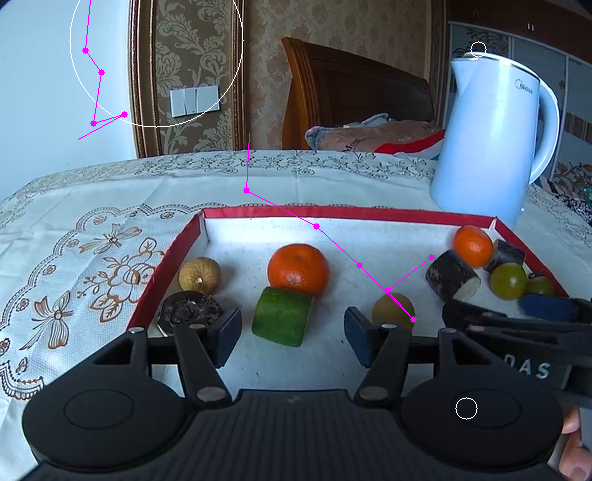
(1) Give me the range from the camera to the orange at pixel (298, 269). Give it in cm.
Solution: 17.7
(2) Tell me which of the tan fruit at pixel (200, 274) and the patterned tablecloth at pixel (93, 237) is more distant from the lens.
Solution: patterned tablecloth
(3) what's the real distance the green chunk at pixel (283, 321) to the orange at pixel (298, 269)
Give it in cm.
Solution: 4.0
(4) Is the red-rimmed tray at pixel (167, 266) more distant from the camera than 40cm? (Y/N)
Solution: N
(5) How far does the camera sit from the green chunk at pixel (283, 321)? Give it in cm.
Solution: 14.8
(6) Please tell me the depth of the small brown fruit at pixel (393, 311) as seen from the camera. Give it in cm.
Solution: 15.8
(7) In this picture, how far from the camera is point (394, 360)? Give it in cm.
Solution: 7.4
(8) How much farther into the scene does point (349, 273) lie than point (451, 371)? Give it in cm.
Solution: 15.7
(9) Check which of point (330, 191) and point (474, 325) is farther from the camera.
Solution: point (330, 191)
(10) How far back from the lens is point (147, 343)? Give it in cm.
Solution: 8.1
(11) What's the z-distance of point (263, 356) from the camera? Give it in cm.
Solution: 15.5
